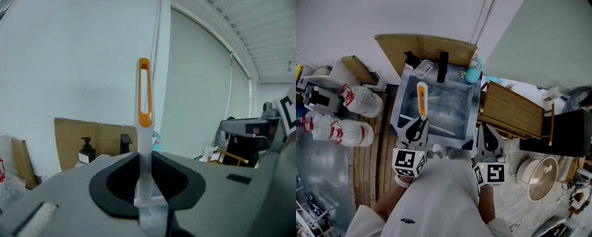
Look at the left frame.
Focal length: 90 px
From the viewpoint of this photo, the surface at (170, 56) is 70.0 centimeters away.
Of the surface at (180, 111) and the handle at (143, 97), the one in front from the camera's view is the handle at (143, 97).
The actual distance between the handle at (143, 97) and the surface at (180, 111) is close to 49.0 centimeters.
